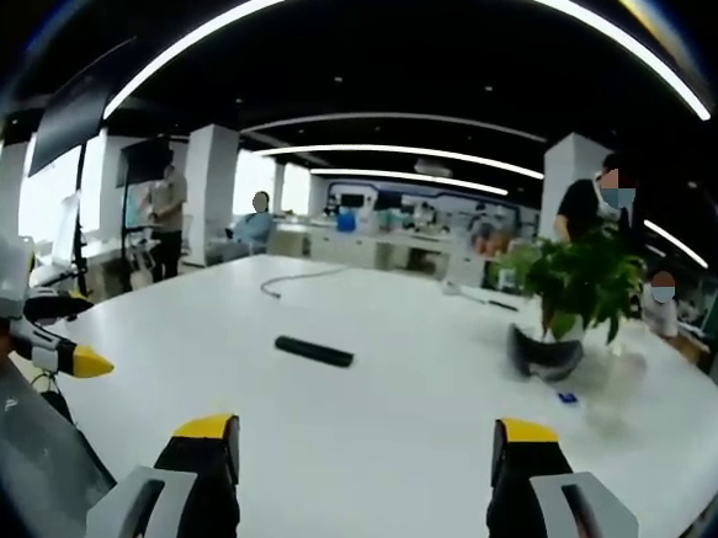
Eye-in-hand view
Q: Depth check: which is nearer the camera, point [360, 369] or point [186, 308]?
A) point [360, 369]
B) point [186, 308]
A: A
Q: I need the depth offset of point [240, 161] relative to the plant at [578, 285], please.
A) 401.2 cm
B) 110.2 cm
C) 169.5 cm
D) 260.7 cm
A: A
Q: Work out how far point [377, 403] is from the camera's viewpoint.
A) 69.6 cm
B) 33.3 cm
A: B
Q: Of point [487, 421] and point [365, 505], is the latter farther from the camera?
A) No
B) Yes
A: A
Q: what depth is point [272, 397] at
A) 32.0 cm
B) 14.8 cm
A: A
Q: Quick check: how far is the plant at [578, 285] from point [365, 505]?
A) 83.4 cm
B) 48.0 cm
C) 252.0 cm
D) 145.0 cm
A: B
